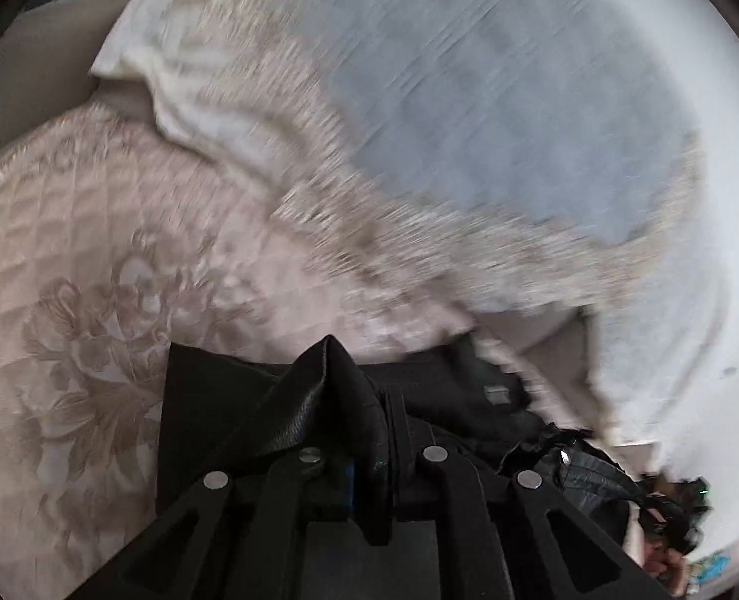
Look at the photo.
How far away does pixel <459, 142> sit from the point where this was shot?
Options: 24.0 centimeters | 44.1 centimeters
24.0 centimeters
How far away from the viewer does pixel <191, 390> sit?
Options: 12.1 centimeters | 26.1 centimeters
12.1 centimeters
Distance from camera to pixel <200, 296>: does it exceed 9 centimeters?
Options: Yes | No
Yes
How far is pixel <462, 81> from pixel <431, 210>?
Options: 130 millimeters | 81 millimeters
130 millimeters
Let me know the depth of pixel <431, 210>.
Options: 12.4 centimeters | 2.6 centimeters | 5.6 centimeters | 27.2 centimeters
27.2 centimeters
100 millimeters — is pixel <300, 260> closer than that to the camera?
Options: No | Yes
No
